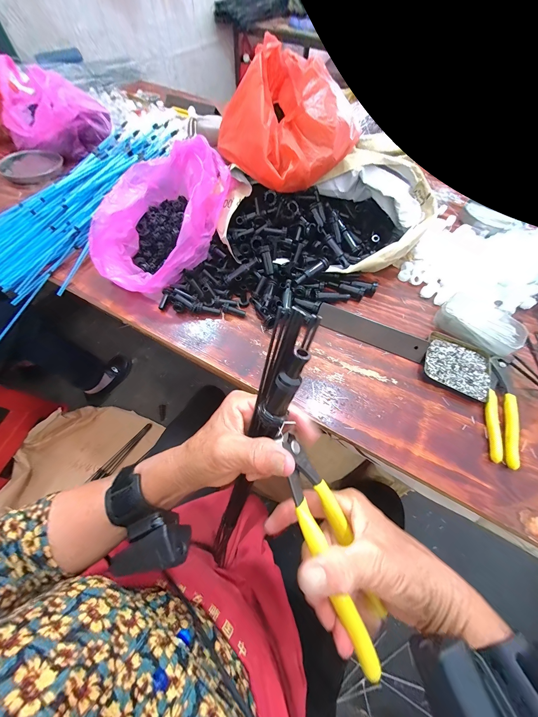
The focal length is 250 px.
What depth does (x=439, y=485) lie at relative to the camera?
30.6cm

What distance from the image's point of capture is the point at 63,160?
0.62 meters

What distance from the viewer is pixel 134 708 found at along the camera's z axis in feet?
0.53

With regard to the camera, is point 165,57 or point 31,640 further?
point 165,57

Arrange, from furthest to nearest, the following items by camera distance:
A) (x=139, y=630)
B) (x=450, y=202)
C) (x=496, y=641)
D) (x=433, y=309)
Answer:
(x=450, y=202) → (x=433, y=309) → (x=139, y=630) → (x=496, y=641)

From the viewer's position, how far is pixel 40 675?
0.476 ft

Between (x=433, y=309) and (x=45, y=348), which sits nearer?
(x=433, y=309)

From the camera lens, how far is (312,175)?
0.39 metres

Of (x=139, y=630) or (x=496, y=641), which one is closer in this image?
(x=496, y=641)

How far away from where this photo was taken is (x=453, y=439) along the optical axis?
1.094 feet

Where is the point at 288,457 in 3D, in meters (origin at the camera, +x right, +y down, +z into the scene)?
(0.014, 0.071, 0.177)

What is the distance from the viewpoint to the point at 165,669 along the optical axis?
7.26 inches

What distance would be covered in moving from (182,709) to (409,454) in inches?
12.14

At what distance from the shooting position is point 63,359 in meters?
0.87

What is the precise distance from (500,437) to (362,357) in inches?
7.97

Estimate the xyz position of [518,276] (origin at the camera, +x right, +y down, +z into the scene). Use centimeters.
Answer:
(47.0, -15.5, 46.5)

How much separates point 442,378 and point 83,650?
1.531 feet

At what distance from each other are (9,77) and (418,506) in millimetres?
1842

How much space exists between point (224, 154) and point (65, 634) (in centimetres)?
59.4

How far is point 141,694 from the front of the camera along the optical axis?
6.61 inches

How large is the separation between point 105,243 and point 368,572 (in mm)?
530

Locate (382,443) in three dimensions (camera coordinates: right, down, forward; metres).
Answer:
(0.151, 0.113, 0.326)

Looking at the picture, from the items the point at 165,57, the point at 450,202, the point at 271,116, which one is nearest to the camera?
the point at 271,116
